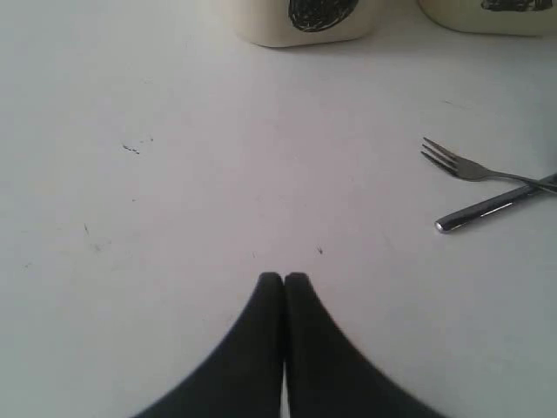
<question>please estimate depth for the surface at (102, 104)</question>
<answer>Approximately 32.7 centimeters.</answer>
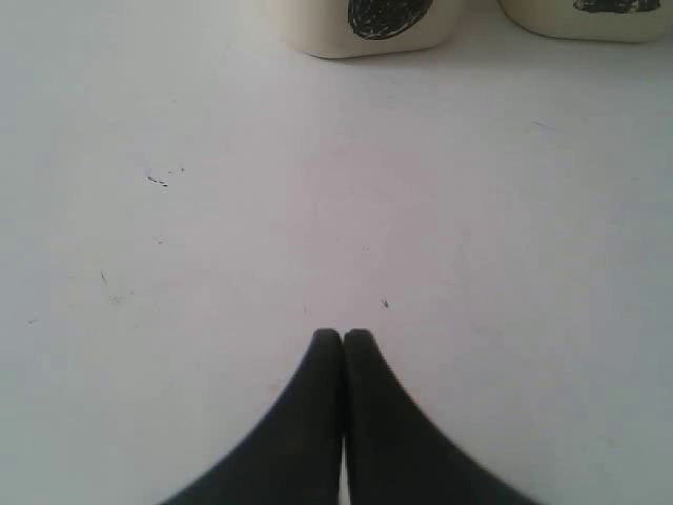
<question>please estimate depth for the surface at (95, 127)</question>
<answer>Approximately 32.3 centimeters.</answer>
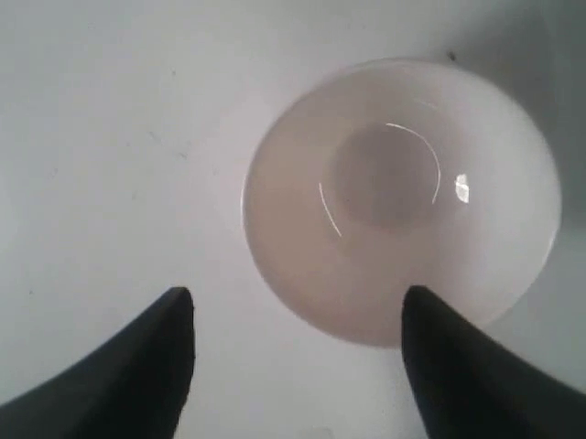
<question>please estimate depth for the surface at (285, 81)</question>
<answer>Approximately 20.5 centimeters.</answer>
